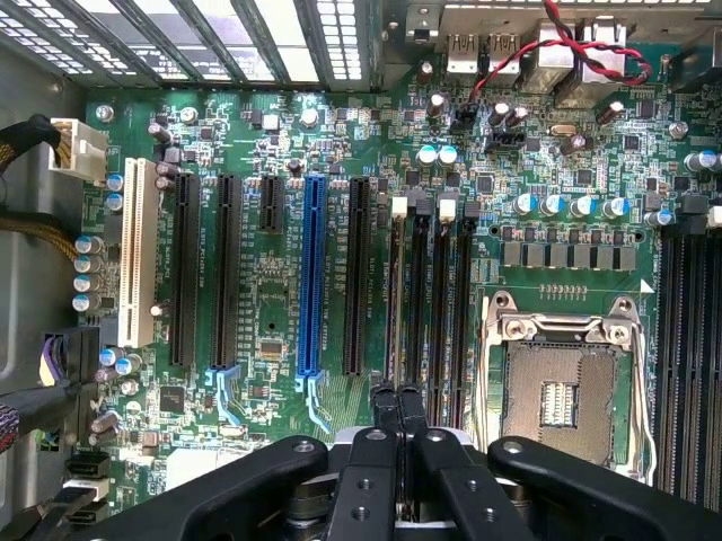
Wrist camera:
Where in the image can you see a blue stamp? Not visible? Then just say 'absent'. absent
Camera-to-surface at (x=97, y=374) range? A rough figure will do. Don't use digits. two hundred two millimetres
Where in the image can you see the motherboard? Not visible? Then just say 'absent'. (x=281, y=282)
